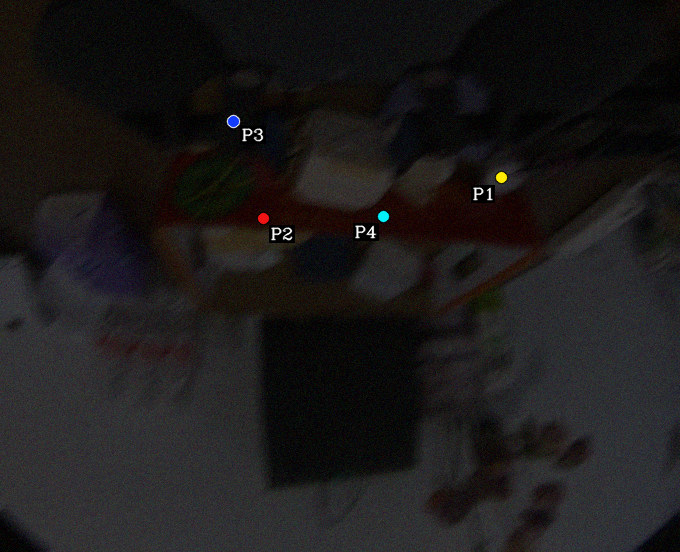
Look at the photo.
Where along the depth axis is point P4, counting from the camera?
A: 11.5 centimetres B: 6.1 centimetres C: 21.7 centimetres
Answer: C
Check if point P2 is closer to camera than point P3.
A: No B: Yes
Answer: A
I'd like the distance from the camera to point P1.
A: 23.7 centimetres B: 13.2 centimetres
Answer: A
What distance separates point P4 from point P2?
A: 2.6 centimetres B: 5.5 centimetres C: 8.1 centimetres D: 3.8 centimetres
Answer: C
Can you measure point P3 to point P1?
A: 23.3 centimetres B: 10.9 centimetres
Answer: A
